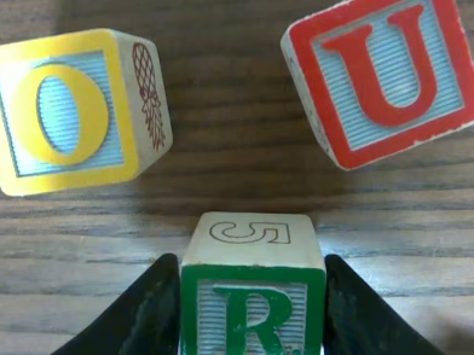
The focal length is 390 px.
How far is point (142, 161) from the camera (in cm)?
7.8
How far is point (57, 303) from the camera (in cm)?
11.5
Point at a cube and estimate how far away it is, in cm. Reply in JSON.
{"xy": [69, 88], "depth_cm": 7.4}
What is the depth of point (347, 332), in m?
0.06
